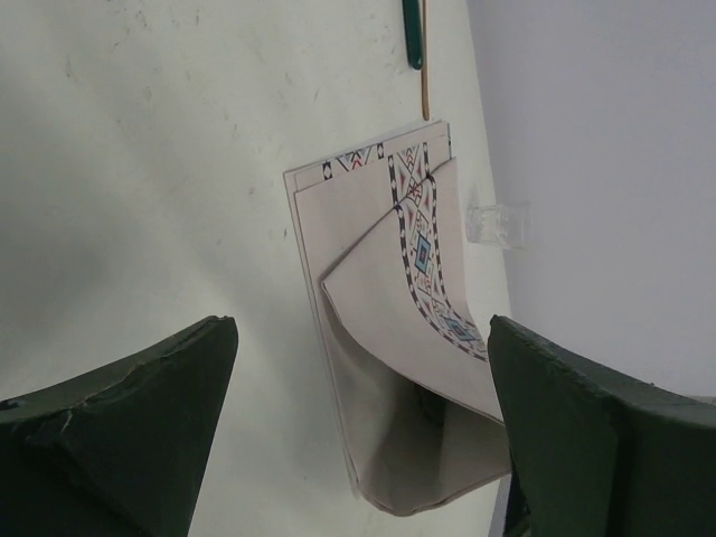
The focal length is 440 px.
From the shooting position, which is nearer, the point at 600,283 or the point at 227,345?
the point at 227,345

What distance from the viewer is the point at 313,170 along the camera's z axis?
274 millimetres

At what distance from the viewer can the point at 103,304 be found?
165mm

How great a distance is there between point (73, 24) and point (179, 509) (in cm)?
16.1

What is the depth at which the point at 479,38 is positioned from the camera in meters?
0.554

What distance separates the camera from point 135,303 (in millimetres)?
176

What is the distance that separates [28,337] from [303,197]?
0.160m

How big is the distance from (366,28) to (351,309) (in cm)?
20.6

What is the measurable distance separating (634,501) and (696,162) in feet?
2.123

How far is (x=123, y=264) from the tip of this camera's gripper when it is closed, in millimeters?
97

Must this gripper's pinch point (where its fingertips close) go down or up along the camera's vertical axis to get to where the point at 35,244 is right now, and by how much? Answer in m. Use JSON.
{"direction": "up", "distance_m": 0.028}

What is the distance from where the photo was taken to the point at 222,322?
138 millimetres

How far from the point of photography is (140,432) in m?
0.088

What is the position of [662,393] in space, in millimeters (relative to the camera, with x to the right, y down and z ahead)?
(58, 23, 83)

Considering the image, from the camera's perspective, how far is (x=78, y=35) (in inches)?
5.99

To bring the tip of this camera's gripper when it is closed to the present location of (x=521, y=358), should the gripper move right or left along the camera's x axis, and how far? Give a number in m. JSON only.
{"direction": "right", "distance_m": 0.044}

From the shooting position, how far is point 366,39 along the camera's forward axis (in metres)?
0.321

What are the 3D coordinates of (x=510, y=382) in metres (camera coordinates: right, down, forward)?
(0.044, 0.031, 0.126)

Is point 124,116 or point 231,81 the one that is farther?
point 231,81

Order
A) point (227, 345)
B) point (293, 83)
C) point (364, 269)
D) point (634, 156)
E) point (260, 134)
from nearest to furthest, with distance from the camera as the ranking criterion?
point (227, 345), point (260, 134), point (293, 83), point (364, 269), point (634, 156)

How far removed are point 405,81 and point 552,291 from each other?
0.565 metres

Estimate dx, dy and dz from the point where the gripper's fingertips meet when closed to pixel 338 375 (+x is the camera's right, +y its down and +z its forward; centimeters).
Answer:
(-1.4, 5.4, 15.9)

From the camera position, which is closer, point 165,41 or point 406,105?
point 165,41

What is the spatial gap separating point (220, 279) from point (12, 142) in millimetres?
98

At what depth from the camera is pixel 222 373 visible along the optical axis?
138 mm

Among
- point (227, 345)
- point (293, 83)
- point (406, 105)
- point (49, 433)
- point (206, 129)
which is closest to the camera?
point (49, 433)

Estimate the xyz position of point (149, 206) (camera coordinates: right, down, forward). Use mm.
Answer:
(-86, -27, 179)
